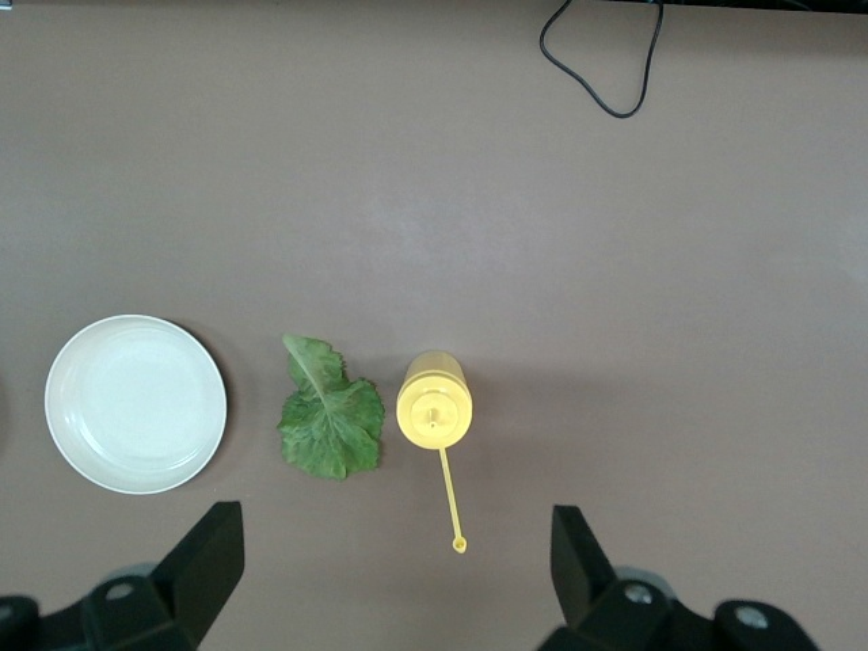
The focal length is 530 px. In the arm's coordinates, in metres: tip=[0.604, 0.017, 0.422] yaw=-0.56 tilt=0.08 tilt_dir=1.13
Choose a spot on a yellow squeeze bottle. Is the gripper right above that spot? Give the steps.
Yellow squeeze bottle: at (436, 406)
Spot straight below the gripper: (424, 391)
Gap right in the picture ≈ 0.009 m
Gap up in the picture ≈ -0.011 m
Picture right, in the arm's axes = (cos(yaw), sin(yaw)) = (cos(-0.56), sin(-0.56)) = (0.847, -0.531)
Picture up, in the arm's axes = (-sin(yaw), cos(yaw)) = (0.531, 0.847)
Move = gap right · picture right + gap up · picture up = 0.009 · (0.847, -0.531) + (-0.011) · (0.531, 0.847) = (0.002, -0.014) m
Goal = tip + move = (0.604, 0.017) + (0.002, -0.014) = (0.606, 0.003) m
Distance to move = √(0.002² + (-0.014)²) = 0.014 m
Lined up (within 0.02 m)? 0.014 < 0.02, so yes
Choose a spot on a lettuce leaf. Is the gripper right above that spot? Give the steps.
Lettuce leaf: at (330, 426)
Spot straight below the gripper: (424, 391)
Gap right in the picture ≈ -0.107 m
Gap up in the picture ≈ -0.061 m
Picture right, in the arm's axes = (cos(yaw), sin(yaw)) = (cos(-0.56), sin(-0.56)) = (0.847, -0.531)
Picture up, in the arm's axes = (-sin(yaw), cos(yaw)) = (0.531, 0.847)
Move = gap right · picture right + gap up · picture up = -0.107 · (0.847, -0.531) + (-0.061) · (0.531, 0.847) = (-0.123, 0.005) m
Goal = tip + move = (0.604, 0.017) + (-0.123, 0.005) = (0.481, 0.022) m
Distance to move = √((-0.123)² + 0.005²) = 0.123 m
Lined up (within 0.02 m)? 0.123 ≥ 0.02, so no
